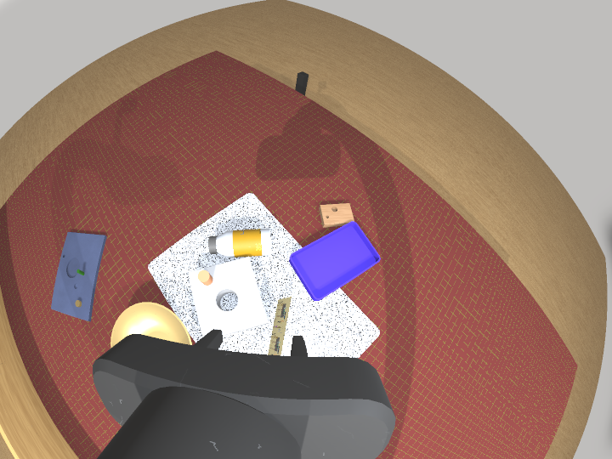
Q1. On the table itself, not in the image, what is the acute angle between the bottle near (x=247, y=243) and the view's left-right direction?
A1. 8 degrees.

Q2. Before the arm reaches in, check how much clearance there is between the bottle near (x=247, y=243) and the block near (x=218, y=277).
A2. 5 mm.

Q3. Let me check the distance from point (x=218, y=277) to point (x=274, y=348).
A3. 138 mm.

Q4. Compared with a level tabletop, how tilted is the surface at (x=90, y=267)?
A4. 0 degrees.

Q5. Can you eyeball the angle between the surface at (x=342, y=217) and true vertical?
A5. 90 degrees.

